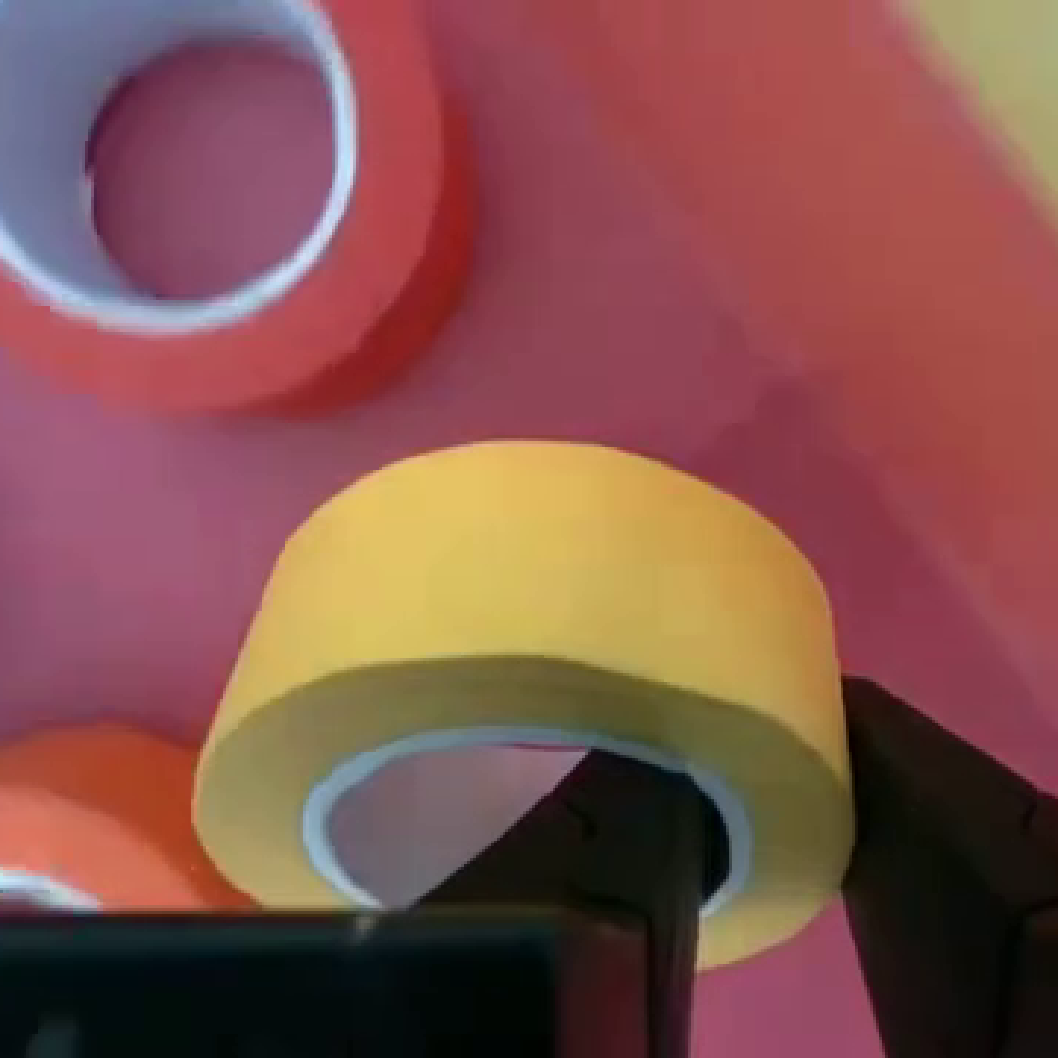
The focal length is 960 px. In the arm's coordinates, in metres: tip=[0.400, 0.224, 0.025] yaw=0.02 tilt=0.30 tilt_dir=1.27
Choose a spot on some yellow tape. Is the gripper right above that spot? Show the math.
Yellow tape: pixel (533, 592)
Spot straight below the gripper: (756, 705)
Gap right in the picture ≈ -0.024 m
Gap up in the picture ≈ 0.017 m
Picture right, in the arm's axes = (cos(yaw), sin(yaw)) = (cos(0.02), sin(0.02)) = (1.000, 0.020)
Picture up, in the arm's axes = (-sin(yaw), cos(yaw)) = (-0.020, 1.000)
Move = gap right × picture right + gap up × picture up = -0.024 × (1.000, 0.020) + 0.017 × (-0.020, 1.000) = (-0.024, 0.017) m
New position = tip + move = (0.400, 0.224) + (-0.024, 0.017) = (0.376, 0.241) m
Distance to move = √((-0.024)² + 0.017²) = 0.029 m
Lined up (within 0.02 m)? 0.029 ≥ 0.02, so no
